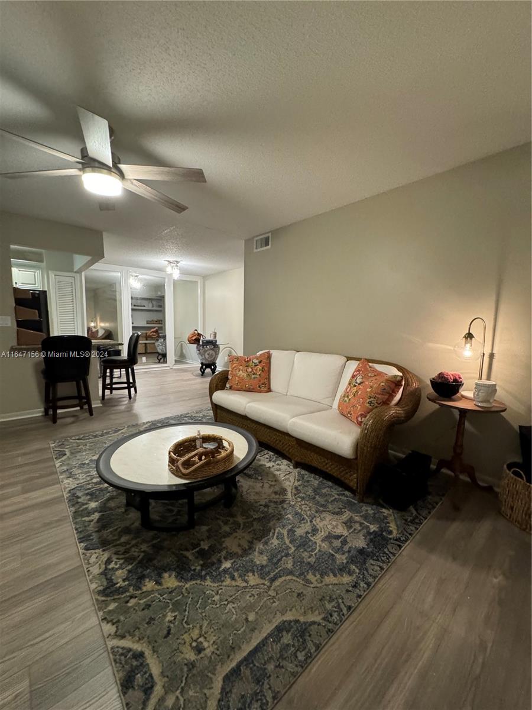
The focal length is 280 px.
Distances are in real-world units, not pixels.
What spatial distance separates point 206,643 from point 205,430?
1.22 meters

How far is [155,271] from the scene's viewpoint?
22.5ft

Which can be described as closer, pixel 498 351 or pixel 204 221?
pixel 498 351

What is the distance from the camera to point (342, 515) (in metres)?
1.81

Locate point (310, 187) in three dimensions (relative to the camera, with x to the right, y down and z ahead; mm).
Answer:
(414, -1551, 2572)

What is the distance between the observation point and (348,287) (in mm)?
2959

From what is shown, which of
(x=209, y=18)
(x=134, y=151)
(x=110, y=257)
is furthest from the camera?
(x=110, y=257)

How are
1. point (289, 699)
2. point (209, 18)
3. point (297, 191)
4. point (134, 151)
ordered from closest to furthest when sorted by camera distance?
point (289, 699) < point (209, 18) < point (134, 151) < point (297, 191)

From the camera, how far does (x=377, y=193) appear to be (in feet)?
8.73

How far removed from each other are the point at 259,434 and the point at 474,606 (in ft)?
5.89

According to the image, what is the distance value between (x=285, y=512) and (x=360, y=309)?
2021 millimetres

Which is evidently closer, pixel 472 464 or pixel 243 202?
pixel 472 464

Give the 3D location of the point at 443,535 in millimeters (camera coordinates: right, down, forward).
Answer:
(1044, 1065, 1634)

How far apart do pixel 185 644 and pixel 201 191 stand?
10.4ft

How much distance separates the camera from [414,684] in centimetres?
95

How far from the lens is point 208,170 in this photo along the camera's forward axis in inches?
90.4

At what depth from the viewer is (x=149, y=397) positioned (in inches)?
179

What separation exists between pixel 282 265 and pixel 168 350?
4.52 metres

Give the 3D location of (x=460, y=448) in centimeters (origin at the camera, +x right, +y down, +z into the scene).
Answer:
(144, 69, 205)

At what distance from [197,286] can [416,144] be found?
637 centimetres

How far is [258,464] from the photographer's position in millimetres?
2430

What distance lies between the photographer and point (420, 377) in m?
2.48

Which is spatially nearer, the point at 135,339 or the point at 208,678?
the point at 208,678
